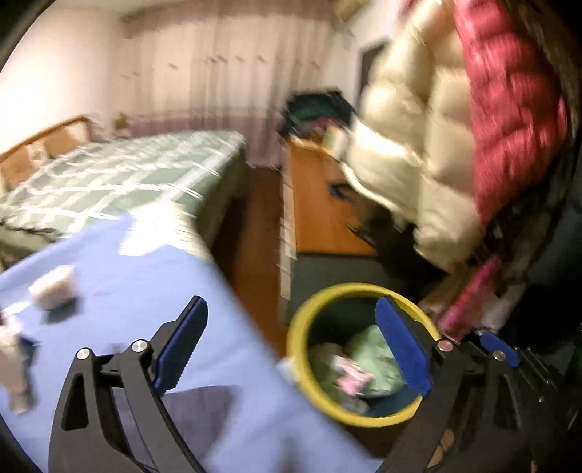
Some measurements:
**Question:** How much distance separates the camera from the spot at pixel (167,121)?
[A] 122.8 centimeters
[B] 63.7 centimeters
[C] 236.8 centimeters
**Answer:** [C]

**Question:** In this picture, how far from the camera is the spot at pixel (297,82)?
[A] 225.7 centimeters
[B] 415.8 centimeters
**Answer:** [A]

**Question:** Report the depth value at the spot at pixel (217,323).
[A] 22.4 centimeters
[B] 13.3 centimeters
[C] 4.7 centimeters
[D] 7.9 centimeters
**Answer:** [A]

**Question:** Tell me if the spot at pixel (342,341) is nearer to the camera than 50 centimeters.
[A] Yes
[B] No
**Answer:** [A]

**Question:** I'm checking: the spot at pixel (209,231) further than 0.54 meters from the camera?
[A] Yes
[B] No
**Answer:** [A]

